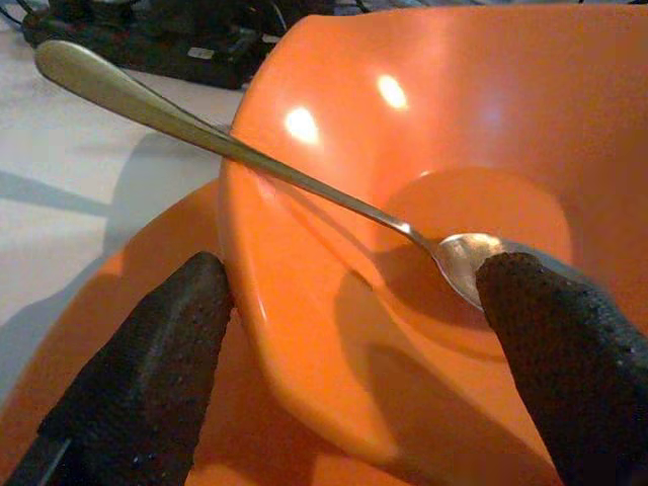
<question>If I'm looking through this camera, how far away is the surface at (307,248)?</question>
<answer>11.2 centimetres.</answer>
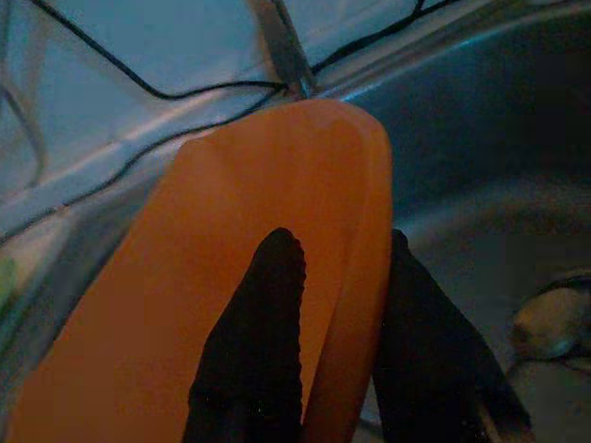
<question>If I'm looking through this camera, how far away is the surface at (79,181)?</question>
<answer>41.9 centimetres.</answer>
